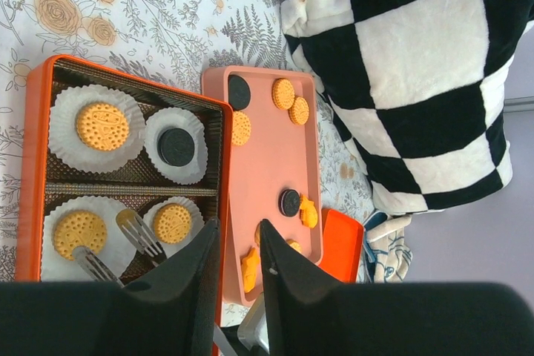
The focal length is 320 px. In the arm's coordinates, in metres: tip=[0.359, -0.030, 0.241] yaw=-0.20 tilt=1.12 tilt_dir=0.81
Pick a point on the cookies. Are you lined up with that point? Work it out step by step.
Cookies: pixel (101, 126)
Going straight down, the gripper lands at: (71, 201)
Error right in the image ≈ 0.026 m
Error up in the image ≈ 0.072 m
Image right, in the arm's axes = (cos(yaw), sin(yaw)) = (cos(-0.20), sin(-0.20)) = (0.980, -0.199)
Image up, in the arm's axes = (-sin(yaw), cos(yaw)) = (0.199, 0.980)
Move = error right × image right + error up × image up = 0.026 × (0.980, -0.199) + 0.072 × (0.199, 0.980) = (0.040, 0.065) m
New position = tip + move = (0.359, -0.030) + (0.040, 0.065) = (0.399, 0.035) m
Distance to move = √(0.040² + 0.065²) = 0.076 m
Lined up (within 0.02 m)? 0.076 ≥ 0.02, so no
